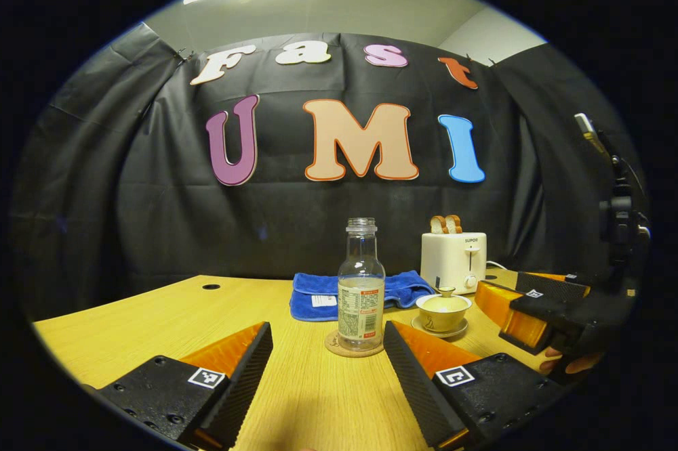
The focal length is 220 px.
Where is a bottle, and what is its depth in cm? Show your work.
Pixel: (362, 270)
Endpoints: (338, 284), (384, 284)
Apparent span = 384 - 338 = 46 px
Actual span ≈ 5.6 cm
Distance from the camera = focal length · actual span / apparent span = 220 · 5.6 / 46 = 26.8 cm
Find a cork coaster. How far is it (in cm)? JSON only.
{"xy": [331, 343], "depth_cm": 27.2}
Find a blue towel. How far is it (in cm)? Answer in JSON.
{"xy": [404, 290], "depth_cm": 39.8}
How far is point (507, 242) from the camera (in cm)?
57.2
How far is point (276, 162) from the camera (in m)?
0.61
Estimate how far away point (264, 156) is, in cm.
60.8
